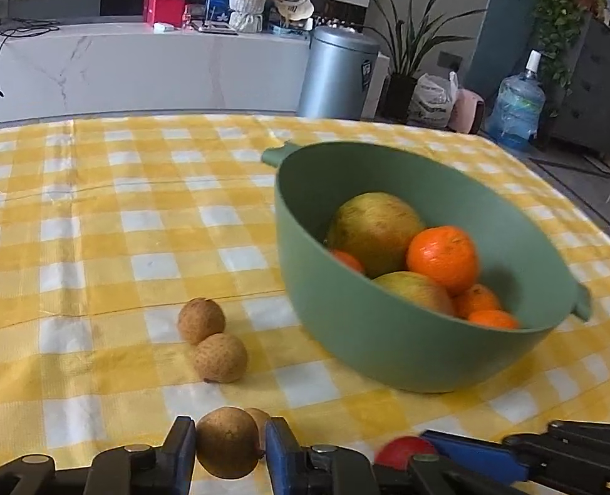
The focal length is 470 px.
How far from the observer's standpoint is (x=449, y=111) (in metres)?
2.200

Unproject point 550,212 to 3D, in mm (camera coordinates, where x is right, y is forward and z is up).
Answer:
(336, 574, 58)

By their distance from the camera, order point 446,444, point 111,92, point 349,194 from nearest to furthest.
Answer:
point 446,444
point 349,194
point 111,92

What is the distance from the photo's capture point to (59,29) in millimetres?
1401

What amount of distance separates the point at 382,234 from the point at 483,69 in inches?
103.80

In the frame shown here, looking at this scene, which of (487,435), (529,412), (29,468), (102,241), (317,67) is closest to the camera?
(29,468)

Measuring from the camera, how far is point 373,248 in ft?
0.981

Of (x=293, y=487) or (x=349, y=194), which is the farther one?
(x=349, y=194)

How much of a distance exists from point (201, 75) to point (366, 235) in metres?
1.537

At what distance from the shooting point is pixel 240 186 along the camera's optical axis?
412 mm

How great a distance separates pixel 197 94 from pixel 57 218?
148.0 centimetres

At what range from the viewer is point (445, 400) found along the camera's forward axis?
261 millimetres

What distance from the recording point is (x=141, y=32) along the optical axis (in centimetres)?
147.1

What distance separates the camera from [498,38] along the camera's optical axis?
2.385m

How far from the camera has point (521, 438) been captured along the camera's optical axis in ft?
0.582

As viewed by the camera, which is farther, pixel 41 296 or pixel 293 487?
pixel 41 296

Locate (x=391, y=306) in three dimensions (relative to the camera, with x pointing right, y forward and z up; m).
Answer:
(0.037, 0.199, -0.025)

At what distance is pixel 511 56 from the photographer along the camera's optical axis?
8.157ft

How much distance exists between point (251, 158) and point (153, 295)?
0.230 meters

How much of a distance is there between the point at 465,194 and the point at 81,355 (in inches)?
11.55

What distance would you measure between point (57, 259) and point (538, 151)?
2930 mm

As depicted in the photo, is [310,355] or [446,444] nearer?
[446,444]

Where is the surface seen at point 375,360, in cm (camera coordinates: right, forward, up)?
(3.7, 23.1, -5.7)
